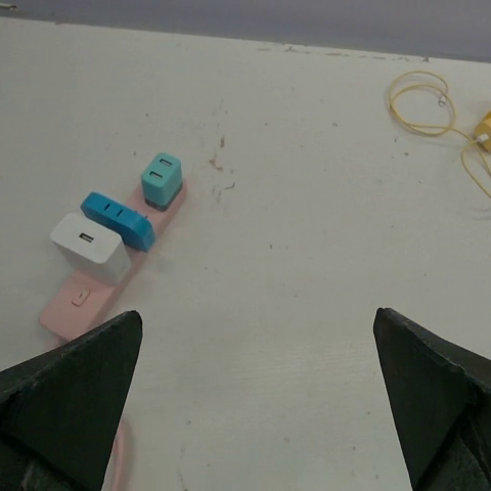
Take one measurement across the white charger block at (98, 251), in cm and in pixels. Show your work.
Actual size ≈ 7.2 cm
Edge pixels: (53, 229), (129, 267)
Apparent size = √((129 - 53)² + (267 - 229)²) = 85 px
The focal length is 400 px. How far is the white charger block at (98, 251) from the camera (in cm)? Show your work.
Depth = focal length · actual size / apparent size = 400 · 7.2 / 85 = 33.9 cm
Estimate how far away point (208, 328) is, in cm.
40.2
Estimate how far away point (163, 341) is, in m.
0.39
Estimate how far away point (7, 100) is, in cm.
47.6
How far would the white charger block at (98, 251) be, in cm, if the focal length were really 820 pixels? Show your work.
Depth = focal length · actual size / apparent size = 820 · 7.2 / 85 = 69.5 cm
